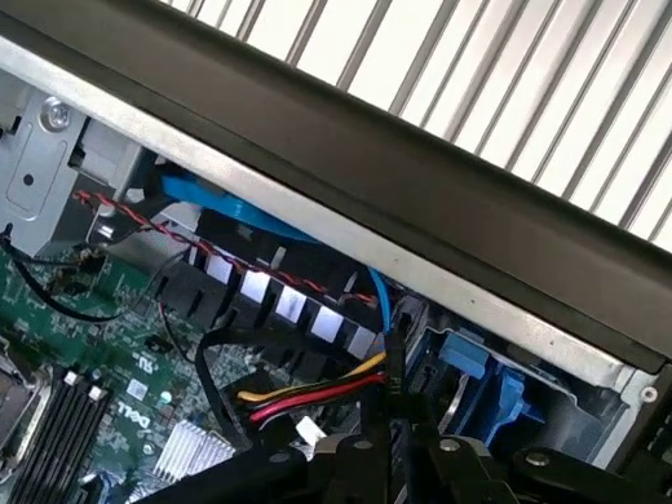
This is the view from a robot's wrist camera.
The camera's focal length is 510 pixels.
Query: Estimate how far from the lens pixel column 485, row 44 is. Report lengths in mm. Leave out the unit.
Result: 331
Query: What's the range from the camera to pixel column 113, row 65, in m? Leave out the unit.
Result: 0.185
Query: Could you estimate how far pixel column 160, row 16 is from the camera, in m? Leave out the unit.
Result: 0.184
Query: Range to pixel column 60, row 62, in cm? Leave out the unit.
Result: 19.0
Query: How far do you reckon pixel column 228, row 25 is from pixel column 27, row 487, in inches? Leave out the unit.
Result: 14.4
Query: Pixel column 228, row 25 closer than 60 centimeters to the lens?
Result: yes
